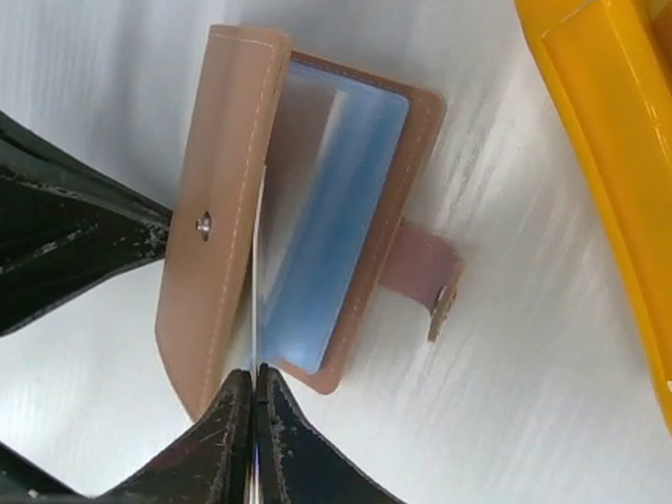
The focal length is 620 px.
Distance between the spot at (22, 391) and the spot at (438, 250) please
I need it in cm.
21 cm or so.
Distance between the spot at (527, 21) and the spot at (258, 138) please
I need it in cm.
7 cm or so.
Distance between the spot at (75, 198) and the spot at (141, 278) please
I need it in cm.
6 cm or so.
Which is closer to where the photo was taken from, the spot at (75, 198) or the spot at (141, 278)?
I'd say the spot at (75, 198).
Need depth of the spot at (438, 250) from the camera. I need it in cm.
20 cm.
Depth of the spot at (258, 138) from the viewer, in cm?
It's about 15 cm away.
